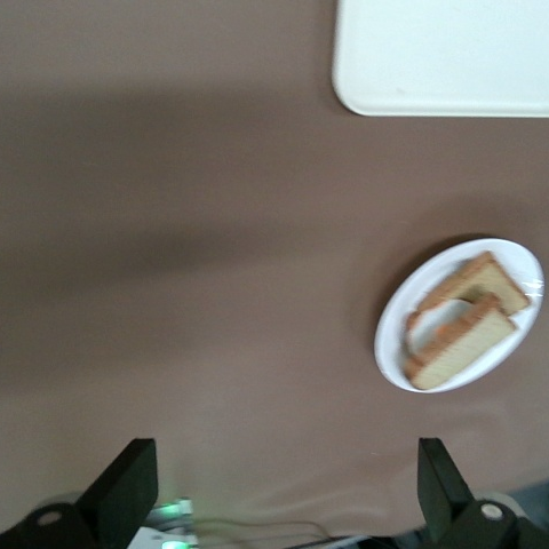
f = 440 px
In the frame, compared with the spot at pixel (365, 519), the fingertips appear higher.
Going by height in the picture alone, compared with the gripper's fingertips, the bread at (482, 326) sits higher.
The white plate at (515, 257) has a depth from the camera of 511 millimetres.
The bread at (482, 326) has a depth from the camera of 496 millimetres.
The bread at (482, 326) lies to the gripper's right.
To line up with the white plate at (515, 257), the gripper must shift right.
